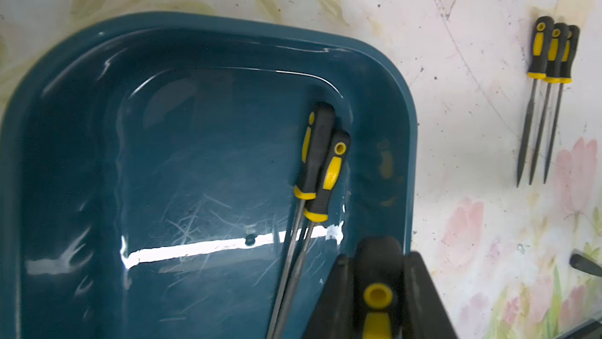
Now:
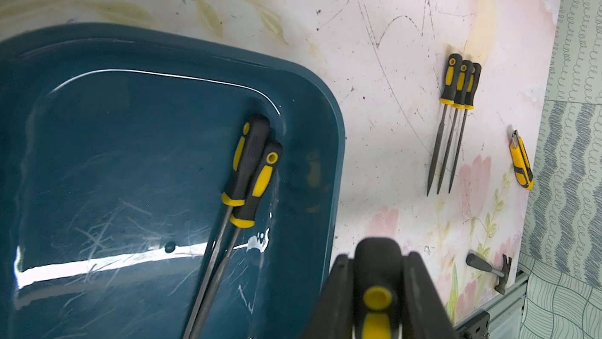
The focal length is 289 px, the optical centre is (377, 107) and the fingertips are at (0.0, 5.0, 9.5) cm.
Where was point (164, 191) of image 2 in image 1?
[240, 184]
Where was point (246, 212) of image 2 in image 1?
[318, 205]
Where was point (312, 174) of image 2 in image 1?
[384, 164]
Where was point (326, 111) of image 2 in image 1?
[395, 94]
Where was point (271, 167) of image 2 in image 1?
[340, 158]
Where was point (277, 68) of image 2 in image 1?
[338, 47]
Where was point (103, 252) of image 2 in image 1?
[192, 242]
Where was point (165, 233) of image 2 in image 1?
[245, 225]
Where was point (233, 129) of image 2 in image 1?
[299, 120]
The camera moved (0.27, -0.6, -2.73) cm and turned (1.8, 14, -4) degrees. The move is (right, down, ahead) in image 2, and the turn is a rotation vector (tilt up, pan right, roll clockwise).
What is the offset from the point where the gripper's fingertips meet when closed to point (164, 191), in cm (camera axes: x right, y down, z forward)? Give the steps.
Same point in image 1: (240, 184)
Lens distortion: small
Corrected for the turn = (240, 184) rotated by (-1.8, -14, 4) degrees = (131, 194)
Parallax in x = 131 - 164 = -33 px
Pixels from centre = 131 - 377 = -246 px
Depth = (focal length * move right - pixels from centre * move ahead) / parallax = (289 * 0.27 - (-246) * (-2.73)) / (-33) = (78.03 - 671.58) / (-33) = -593.55 / (-33) = 18.0 cm
Right of the camera: about -13.3 cm
Down from the camera: about 4.9 cm
Offset = (right, down, depth) - fingertips = (-13.3, 4.9, 18.0) - (0.0, 5.0, 9.5) = (-13.3, -0.1, 8.5) cm
Between the fingers? no
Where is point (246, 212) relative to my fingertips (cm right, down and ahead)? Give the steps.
Same point in image 1: (318, 205)
Lens distortion: small
Corrected for the turn = (318, 205) rotated by (-1.8, -14, 4) degrees = (230, 217)
Parallax in x = 230 - 246 = -16 px
Pixels from centre = 230 - 377 = -147 px
Depth = (focal length * move right - pixels from centre * move ahead) / parallax = (289 * 0.27 - (-147) * (-2.73)) / (-16) = (78.03 - 401.31) / (-16) = -323.28 / (-16) = 20.2 cm
Right of the camera: about -9.1 cm
Down from the camera: about 6.9 cm
Offset = (right, down, depth) - fingertips = (-9.1, 6.9, 20.2) - (0.0, 5.0, 9.5) = (-9.1, 1.9, 10.7) cm
Between the fingers? no
